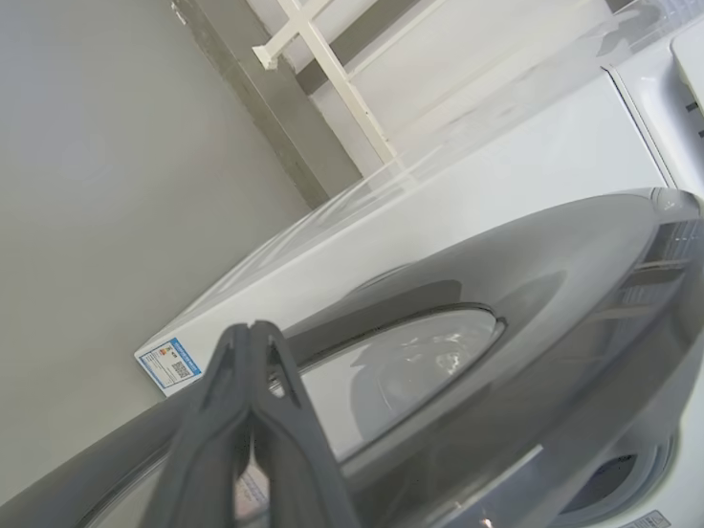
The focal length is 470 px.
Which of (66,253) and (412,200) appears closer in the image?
(412,200)

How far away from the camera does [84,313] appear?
24.28 inches

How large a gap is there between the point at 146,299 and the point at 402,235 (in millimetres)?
457

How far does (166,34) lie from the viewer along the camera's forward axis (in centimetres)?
95.3

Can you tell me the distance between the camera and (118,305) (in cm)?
66.4

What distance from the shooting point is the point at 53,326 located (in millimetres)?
574

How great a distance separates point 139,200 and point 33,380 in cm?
34.0

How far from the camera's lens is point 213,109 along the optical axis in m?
1.017

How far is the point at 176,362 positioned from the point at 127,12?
28.39 inches

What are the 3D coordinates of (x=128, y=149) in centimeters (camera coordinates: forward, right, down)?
(76.4, -39.0, -20.2)

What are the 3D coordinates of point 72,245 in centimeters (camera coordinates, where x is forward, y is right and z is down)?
(63.0, -41.1, -2.7)

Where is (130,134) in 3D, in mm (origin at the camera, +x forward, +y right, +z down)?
(776, -393, -233)

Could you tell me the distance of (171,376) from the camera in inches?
26.68

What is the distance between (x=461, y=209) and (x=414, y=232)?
0.046m

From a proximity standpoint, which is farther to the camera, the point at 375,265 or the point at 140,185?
the point at 140,185

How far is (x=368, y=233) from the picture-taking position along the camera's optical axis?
0.460 m

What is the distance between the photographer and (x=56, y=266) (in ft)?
1.977

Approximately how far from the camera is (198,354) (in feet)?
2.050

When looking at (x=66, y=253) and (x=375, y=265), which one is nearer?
(x=375, y=265)

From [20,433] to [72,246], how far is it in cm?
26.7

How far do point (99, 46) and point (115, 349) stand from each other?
560 mm
